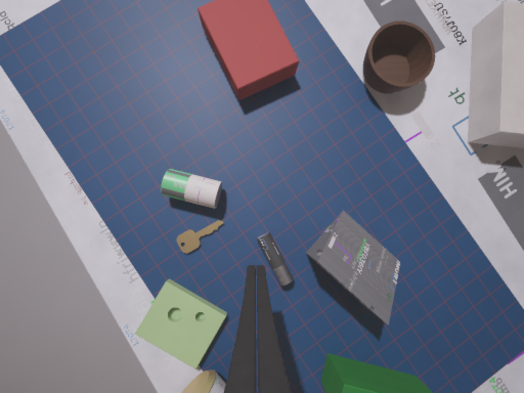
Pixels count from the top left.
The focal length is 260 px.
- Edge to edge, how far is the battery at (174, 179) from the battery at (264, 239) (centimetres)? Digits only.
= 5
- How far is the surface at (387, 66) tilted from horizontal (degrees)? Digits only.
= 0
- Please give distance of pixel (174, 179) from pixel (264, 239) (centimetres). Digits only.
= 10
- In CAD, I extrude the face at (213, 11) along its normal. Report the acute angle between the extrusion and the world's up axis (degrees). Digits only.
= 0
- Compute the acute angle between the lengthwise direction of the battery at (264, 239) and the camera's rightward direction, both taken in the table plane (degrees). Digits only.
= 62
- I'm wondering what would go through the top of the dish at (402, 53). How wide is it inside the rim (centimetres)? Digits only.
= 6
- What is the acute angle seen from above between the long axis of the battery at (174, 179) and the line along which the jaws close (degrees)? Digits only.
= 15
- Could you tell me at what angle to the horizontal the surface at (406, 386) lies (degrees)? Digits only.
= 90
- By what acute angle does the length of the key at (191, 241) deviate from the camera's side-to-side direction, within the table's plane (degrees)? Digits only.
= 29
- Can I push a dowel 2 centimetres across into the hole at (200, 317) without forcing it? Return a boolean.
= False
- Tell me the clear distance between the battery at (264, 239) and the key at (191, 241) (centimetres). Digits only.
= 4
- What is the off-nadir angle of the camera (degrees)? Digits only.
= 4
